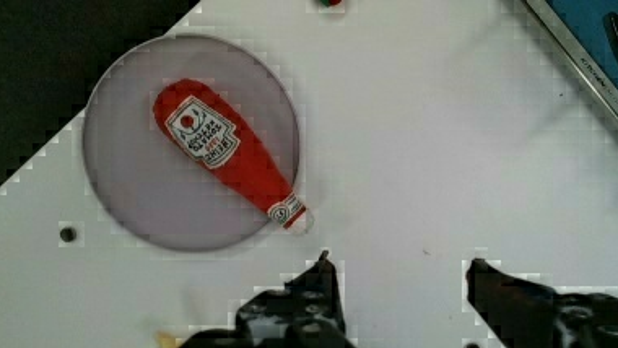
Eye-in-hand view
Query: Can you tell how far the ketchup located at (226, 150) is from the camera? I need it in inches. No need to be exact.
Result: Estimated at 21in.
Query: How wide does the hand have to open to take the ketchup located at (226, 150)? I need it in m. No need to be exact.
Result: Somewhere near 0.06m.
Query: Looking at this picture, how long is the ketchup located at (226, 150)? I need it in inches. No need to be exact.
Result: About 9in, I think.
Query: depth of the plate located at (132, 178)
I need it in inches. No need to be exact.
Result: It's 22in away.
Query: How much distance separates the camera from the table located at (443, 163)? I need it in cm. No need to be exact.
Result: Around 58cm.
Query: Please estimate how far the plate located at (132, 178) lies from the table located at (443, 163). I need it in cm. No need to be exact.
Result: Estimated: 35cm.
